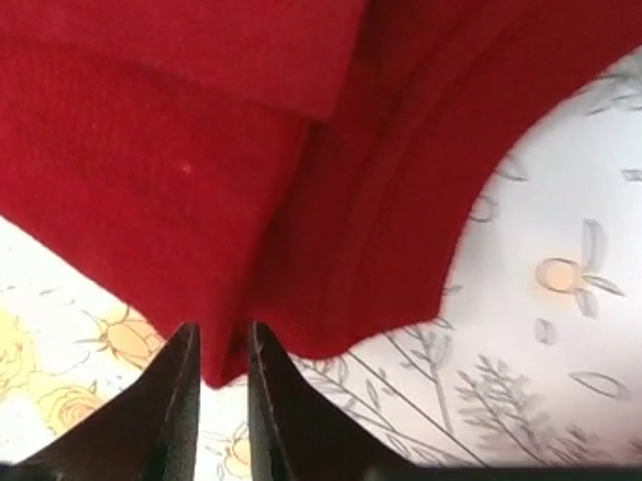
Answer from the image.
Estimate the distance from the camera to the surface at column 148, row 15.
0.130 metres
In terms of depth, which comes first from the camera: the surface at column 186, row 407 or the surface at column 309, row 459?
the surface at column 309, row 459
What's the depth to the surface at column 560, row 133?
0.147 metres
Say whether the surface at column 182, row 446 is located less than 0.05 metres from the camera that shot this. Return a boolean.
false
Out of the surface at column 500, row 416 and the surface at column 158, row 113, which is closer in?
the surface at column 158, row 113
